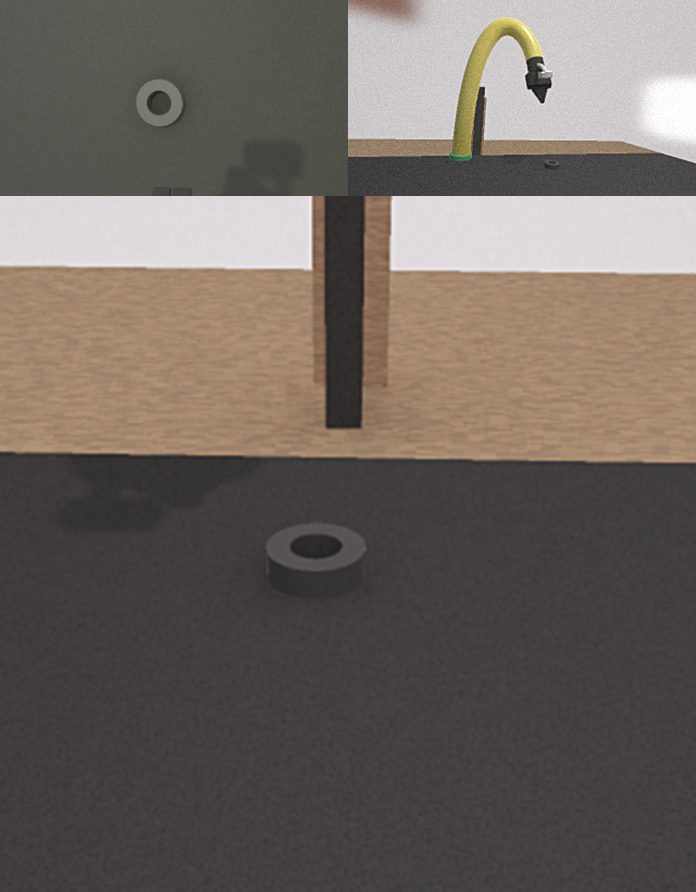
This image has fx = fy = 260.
the spot at <12, 181> depth value (mm):
398
the spot at <166, 59> distance to camera (mm):
341
point-to-point distance the spot at <318, 193>–the spot at <12, 181> (mm):
437
camera-to-spot at <253, 46> distance (mm):
322
the spot at <144, 16> camera distance (mm):
339
line length the spot at <144, 16> to the spot at <166, 59> (mm):
64
the spot at <187, 91> to the spot at <253, 46> dist (mm):
100
